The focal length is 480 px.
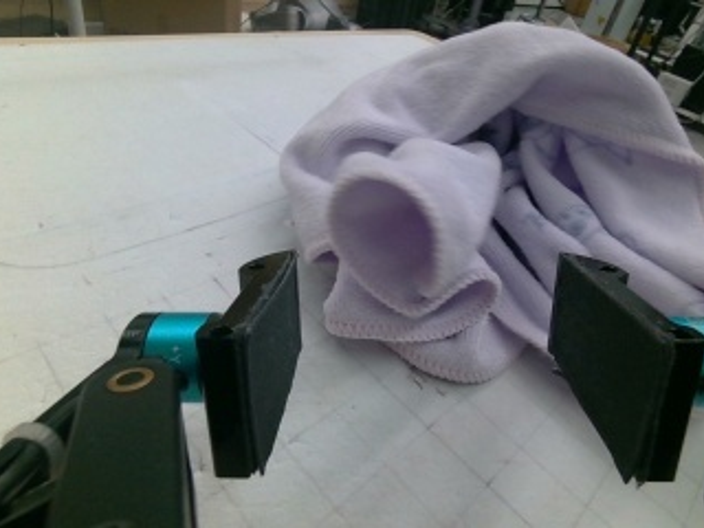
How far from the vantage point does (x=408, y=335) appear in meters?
0.16

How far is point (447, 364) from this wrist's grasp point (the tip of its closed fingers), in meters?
0.06

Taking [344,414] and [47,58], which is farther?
[47,58]

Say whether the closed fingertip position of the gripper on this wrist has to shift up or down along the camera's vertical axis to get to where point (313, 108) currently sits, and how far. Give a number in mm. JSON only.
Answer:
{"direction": "up", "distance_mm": 115}

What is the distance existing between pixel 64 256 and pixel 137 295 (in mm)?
35

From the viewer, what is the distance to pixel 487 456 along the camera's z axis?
14.7 cm

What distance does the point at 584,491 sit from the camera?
14.2cm

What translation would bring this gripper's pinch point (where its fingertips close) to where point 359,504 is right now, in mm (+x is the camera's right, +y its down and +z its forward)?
(-14, 58, 17)

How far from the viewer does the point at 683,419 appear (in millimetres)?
65

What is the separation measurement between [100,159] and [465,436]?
0.682 feet

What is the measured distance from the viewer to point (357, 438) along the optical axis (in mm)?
144

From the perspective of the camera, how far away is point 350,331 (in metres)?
0.16

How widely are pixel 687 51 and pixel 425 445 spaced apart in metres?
3.51

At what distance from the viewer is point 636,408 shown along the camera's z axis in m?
0.07

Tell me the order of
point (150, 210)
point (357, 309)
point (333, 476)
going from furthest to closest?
point (150, 210)
point (357, 309)
point (333, 476)

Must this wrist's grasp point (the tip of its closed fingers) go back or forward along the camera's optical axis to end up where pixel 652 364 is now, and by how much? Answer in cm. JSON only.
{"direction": "back", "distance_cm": 4.6}

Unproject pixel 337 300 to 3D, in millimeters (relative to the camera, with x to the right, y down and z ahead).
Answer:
(-5, 12, 160)

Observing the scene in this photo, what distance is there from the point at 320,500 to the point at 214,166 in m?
0.18

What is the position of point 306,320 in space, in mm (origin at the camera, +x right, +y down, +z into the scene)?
(-16, 21, 178)

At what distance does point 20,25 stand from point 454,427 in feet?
7.78

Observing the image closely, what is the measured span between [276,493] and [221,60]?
33.7cm

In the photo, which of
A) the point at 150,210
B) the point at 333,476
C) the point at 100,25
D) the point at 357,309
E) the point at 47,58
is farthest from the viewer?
the point at 100,25

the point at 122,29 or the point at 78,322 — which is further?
the point at 122,29

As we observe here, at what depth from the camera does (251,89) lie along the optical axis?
0.34 meters

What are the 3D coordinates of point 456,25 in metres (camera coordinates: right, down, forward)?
(0.753, -1.715, 3.376)

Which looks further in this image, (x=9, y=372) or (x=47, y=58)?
(x=47, y=58)

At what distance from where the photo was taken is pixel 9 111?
10.13 inches
